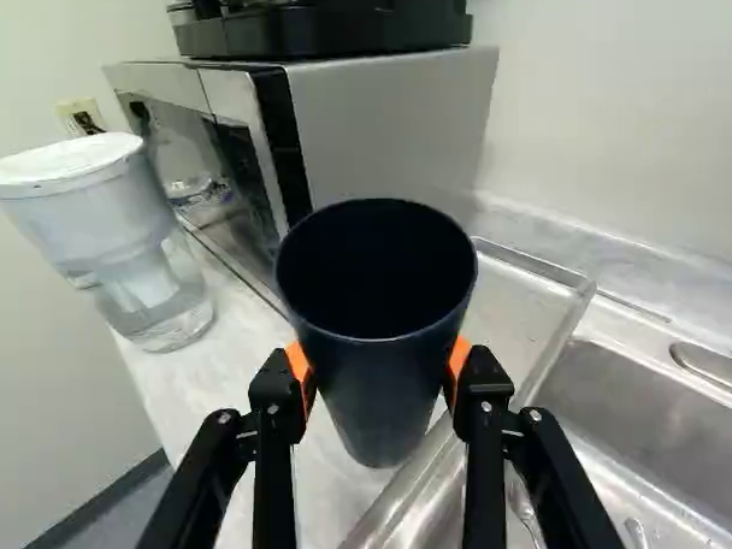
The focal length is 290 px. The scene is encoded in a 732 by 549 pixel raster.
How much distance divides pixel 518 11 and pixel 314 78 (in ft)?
1.279

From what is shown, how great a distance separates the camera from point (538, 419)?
0.111m

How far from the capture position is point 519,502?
40.4cm

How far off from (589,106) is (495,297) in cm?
30.6

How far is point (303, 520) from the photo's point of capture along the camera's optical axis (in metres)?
0.255

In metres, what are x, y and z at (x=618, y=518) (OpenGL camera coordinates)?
(0.367, -0.355, -0.380)

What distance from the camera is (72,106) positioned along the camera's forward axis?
573 mm

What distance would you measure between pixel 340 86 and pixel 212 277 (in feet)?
1.408

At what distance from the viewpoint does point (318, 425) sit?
1.065ft

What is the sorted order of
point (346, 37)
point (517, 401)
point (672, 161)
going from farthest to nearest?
point (672, 161) → point (517, 401) → point (346, 37)

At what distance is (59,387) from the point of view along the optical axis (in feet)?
2.468

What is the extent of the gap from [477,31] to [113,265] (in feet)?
1.979

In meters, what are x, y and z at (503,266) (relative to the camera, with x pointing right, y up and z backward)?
(0.258, 0.014, -0.528)

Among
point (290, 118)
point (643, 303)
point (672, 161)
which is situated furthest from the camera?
point (643, 303)

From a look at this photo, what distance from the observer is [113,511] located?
923 mm

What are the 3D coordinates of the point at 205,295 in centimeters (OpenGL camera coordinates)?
(-24.0, -3.2, -43.5)

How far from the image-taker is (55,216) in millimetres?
261

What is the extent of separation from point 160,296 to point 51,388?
0.717 metres

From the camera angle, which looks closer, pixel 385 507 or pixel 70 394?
pixel 385 507

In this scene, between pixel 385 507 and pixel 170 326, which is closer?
pixel 385 507

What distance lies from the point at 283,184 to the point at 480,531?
0.245m

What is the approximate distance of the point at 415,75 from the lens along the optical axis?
30.0 centimetres

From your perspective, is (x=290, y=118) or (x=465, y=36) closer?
(x=290, y=118)
